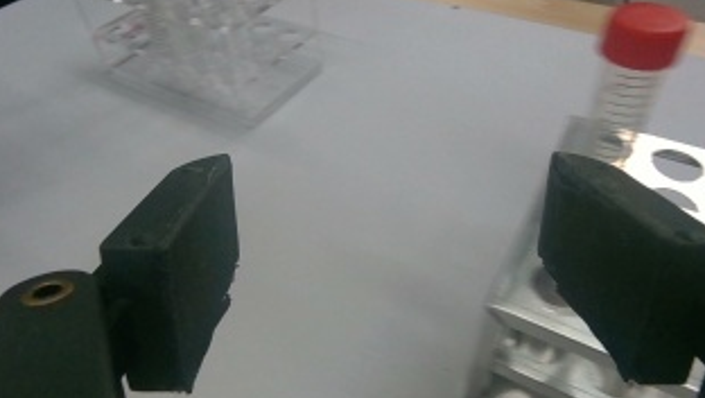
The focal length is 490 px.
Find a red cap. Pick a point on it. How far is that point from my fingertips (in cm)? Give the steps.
Where the fingertips would meet: at (393, 220), depth ≈ 11.2 cm
Red cap: at (645, 30), depth ≈ 12.7 cm
Ahead = object depth - fingertip depth = 12.7 - 11.2 = 1.5 cm
Right of the fingertips ≈ 6.7 cm
Down from the fingertips ≈ -4.9 cm
Distance = √(ahead² + right² + down²) = √(1.5² + 6.7² + (-4.9)²) = 8.4 cm
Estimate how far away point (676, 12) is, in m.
0.132
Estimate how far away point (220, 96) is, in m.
0.332
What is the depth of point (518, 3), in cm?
47.2
